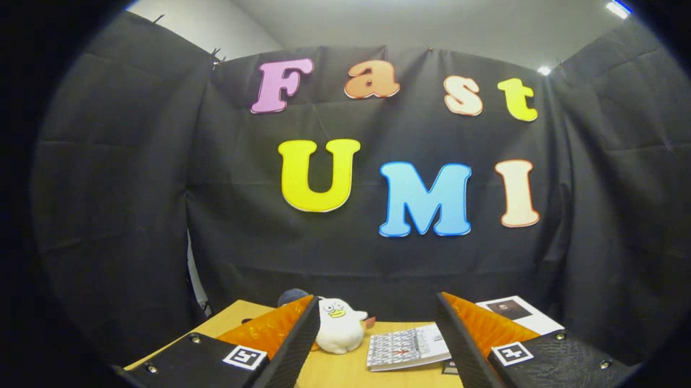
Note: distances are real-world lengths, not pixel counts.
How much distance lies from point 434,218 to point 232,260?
2.961 feet

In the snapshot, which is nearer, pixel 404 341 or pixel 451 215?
pixel 404 341

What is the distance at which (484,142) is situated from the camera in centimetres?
83.8

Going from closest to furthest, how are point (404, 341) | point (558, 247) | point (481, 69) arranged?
point (404, 341)
point (558, 247)
point (481, 69)

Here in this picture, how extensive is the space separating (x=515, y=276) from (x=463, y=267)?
261 mm

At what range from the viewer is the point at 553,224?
0.726 m

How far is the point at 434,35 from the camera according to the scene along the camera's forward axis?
5.321ft

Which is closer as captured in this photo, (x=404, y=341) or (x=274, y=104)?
(x=404, y=341)

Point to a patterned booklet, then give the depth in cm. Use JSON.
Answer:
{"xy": [408, 347], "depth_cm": 48.7}

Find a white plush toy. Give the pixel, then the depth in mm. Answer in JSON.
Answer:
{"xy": [340, 325], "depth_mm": 557}

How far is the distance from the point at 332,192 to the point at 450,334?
2.756 feet

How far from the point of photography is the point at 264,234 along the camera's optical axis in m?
0.953

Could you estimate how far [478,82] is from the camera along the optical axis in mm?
865

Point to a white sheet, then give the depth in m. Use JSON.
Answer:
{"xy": [519, 313], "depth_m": 0.447}

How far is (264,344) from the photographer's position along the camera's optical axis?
8.5 cm

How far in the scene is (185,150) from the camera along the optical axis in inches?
37.04

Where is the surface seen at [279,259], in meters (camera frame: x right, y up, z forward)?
(-0.284, -0.308, 0.937)

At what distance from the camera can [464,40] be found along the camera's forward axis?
5.076 ft

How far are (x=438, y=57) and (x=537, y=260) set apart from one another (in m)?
1.177

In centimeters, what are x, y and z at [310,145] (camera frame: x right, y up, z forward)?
(-14.8, 23.0, 95.6)
